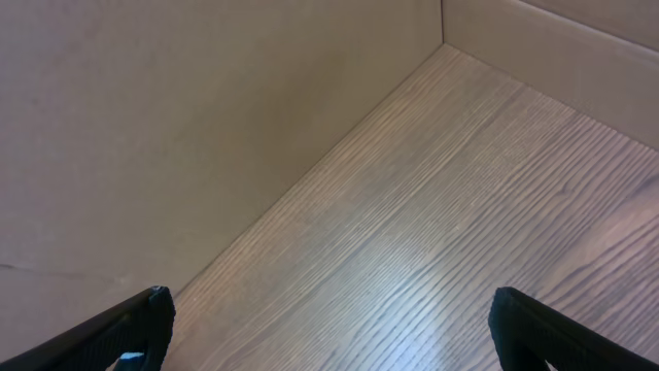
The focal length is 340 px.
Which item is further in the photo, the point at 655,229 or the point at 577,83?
the point at 577,83

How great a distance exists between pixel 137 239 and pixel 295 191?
0.839 feet

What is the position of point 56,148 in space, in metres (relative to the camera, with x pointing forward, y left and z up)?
(0.322, 0.263, 0.034)

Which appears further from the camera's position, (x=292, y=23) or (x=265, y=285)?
(x=265, y=285)

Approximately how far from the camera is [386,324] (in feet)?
1.52

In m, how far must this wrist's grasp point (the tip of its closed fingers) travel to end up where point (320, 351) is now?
0.44

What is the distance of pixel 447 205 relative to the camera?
50.1cm

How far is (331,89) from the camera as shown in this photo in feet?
1.66

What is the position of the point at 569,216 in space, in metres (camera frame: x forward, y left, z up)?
(0.442, -0.325, -0.044)

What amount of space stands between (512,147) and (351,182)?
0.829 ft

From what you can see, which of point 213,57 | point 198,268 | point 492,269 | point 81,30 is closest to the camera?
point 81,30

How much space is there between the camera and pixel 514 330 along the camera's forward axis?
0.272ft

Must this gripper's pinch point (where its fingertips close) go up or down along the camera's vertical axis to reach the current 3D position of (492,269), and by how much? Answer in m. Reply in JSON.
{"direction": "down", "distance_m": 0.080}

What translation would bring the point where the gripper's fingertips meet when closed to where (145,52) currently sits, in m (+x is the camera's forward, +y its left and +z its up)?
(0.222, 0.172, 0.161)

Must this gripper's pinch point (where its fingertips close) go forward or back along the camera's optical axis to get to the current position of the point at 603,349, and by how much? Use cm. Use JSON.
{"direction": "back", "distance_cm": 3.5}

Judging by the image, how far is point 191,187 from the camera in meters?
0.46

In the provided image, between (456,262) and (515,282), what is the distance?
2.95 inches

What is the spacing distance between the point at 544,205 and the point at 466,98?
211 millimetres

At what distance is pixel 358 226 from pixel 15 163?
41.8cm

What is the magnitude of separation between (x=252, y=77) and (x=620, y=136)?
503 mm

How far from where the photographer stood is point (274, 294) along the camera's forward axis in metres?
0.54

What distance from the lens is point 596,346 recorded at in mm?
61

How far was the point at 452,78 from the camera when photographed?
0.58 metres

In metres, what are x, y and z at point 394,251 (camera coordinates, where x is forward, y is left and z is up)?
(0.499, -0.102, -0.101)

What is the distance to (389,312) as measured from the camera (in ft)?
1.54

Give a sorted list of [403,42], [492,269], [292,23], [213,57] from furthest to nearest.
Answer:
1. [403,42]
2. [492,269]
3. [292,23]
4. [213,57]

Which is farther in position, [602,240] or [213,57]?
[602,240]
